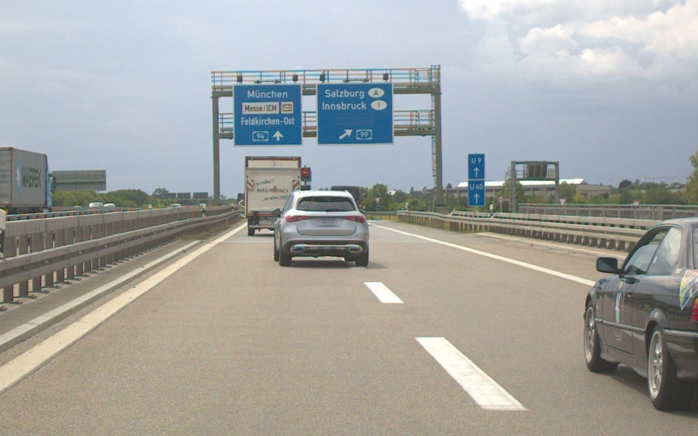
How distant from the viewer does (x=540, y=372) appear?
14.9 meters

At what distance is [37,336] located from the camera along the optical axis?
17682mm

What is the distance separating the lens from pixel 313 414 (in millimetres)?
11843

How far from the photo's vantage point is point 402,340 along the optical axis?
17.8 metres

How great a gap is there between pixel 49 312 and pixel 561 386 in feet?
26.9

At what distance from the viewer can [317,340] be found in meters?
17.7

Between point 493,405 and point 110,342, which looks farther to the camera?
point 110,342

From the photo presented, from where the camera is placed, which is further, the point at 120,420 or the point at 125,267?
the point at 125,267

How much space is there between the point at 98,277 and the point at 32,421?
1692cm

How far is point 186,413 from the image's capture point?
11.9 m

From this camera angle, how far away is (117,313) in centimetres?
2145

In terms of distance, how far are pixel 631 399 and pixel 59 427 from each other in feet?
14.1

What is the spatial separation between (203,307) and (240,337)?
463 cm

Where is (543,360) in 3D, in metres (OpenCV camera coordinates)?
(1.73, 1.26, 15.86)

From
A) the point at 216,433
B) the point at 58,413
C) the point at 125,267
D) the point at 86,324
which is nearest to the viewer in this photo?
the point at 216,433

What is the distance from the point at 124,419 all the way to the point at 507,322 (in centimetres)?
922

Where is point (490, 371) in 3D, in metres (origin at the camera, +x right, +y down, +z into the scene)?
(1.18, 1.28, 14.89)

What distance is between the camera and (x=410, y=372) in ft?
48.5

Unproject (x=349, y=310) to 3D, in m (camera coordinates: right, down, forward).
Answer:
(0.01, 1.15, 22.07)

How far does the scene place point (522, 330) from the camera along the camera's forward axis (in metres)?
19.4

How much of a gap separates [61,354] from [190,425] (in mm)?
4841

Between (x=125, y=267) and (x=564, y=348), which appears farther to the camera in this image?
(x=125, y=267)

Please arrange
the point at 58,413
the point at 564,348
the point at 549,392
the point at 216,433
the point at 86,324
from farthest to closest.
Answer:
1. the point at 86,324
2. the point at 564,348
3. the point at 549,392
4. the point at 58,413
5. the point at 216,433
